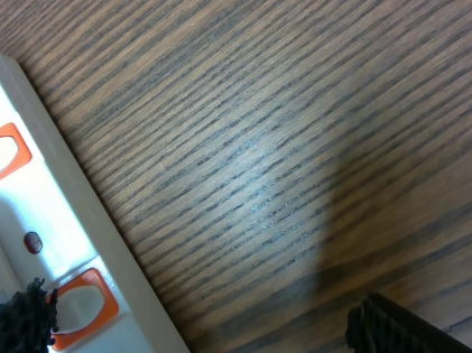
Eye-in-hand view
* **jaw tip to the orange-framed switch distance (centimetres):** 4.0
